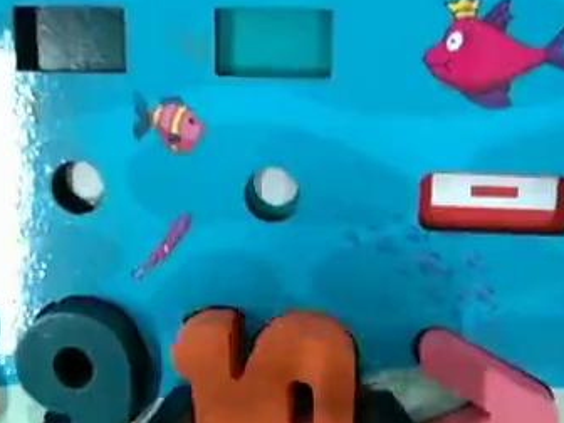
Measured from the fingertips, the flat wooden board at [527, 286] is 6.3 cm away.
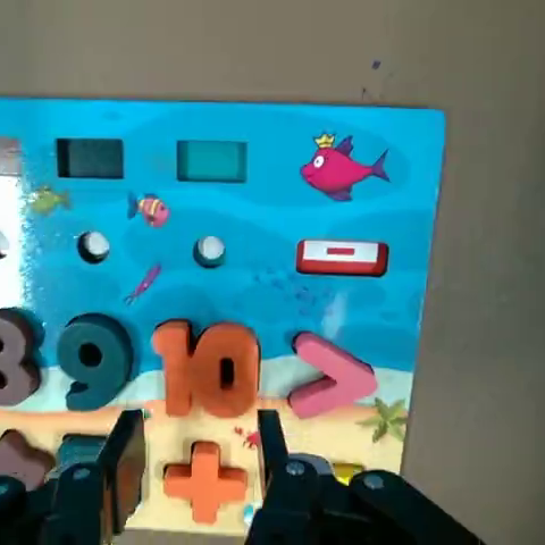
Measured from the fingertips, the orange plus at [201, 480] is 4.0 cm away.
